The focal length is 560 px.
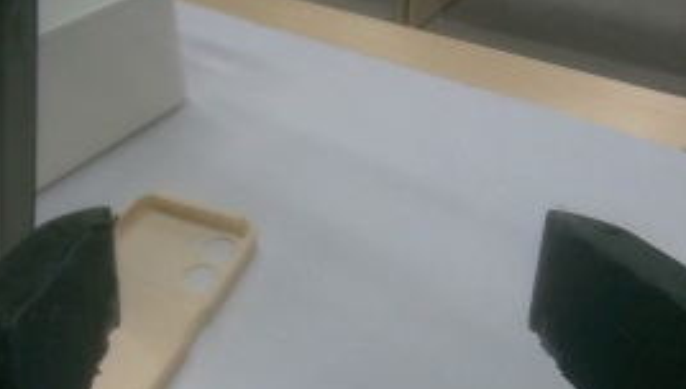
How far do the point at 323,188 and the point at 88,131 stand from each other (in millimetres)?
153

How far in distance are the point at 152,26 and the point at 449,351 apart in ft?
0.85

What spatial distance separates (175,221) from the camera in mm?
309

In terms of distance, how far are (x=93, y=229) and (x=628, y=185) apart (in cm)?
31.7

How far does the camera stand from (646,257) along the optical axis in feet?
0.28

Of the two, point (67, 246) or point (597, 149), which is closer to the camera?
point (67, 246)

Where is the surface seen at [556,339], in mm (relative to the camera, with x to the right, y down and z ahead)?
(35, 24, 98)

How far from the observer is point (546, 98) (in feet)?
1.45

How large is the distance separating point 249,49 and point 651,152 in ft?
0.97

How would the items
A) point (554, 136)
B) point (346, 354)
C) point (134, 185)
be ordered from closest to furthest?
point (346, 354) → point (134, 185) → point (554, 136)

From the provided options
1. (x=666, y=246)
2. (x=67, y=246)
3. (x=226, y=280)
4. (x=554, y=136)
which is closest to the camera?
(x=67, y=246)

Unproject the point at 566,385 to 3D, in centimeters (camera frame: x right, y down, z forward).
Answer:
(9.1, 7.9, 24.0)

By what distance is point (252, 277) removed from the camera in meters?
0.28

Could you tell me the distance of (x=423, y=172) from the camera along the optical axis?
13.43 inches

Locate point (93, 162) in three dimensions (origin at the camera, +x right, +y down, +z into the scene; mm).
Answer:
(-165, -21, 350)

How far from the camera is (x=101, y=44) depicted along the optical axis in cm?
31.8

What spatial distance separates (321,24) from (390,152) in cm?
23.5

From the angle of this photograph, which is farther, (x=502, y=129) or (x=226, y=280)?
(x=502, y=129)

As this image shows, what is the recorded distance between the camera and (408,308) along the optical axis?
10.58 inches

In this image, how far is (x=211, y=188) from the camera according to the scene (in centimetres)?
33.1

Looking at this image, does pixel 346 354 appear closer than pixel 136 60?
Yes

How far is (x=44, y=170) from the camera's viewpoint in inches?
12.68

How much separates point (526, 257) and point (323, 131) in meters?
0.15
